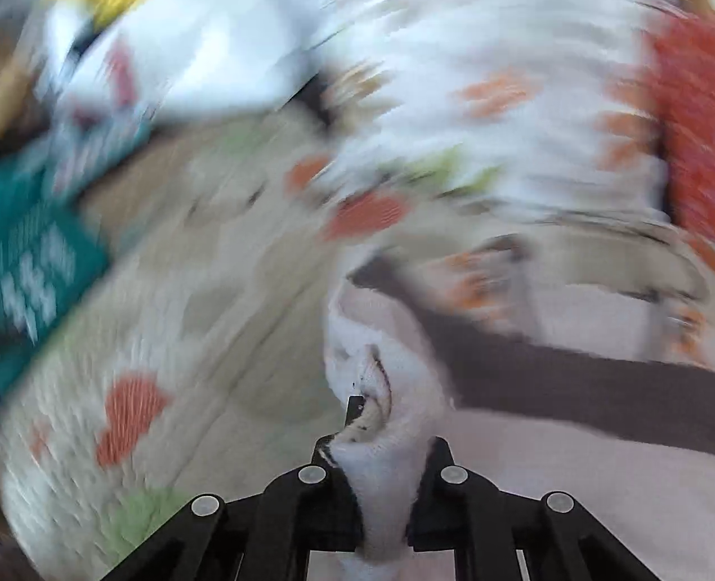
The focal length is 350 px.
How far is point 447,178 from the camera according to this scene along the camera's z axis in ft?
1.213

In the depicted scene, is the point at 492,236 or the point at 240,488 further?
the point at 492,236

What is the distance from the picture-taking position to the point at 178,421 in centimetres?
21.9

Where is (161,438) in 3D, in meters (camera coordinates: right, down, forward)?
(-0.147, 0.105, 0.208)

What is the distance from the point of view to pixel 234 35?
43.8 centimetres

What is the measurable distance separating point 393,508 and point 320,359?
0.614ft

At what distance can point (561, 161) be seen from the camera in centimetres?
30.7

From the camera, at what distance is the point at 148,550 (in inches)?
1.79

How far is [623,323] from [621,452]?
5.30 inches

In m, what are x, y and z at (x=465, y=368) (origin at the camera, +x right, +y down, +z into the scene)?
(0.066, 0.047, 0.199)

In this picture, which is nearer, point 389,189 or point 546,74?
point 546,74

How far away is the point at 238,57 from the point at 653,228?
2.160 feet

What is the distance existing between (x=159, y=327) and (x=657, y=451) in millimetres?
399

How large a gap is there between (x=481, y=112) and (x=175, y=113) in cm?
50.3

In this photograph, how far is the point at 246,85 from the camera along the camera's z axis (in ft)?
1.646

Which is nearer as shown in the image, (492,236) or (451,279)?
(451,279)

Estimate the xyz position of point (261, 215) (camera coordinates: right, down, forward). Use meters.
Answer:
(-0.113, -0.089, 0.393)

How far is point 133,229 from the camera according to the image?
0.417 metres

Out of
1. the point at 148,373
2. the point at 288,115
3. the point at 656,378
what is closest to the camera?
the point at 656,378

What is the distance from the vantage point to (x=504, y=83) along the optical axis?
305 millimetres

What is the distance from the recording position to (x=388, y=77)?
0.368 metres

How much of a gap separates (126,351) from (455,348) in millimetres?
289

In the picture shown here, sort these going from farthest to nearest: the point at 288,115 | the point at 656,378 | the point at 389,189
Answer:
the point at 288,115, the point at 389,189, the point at 656,378
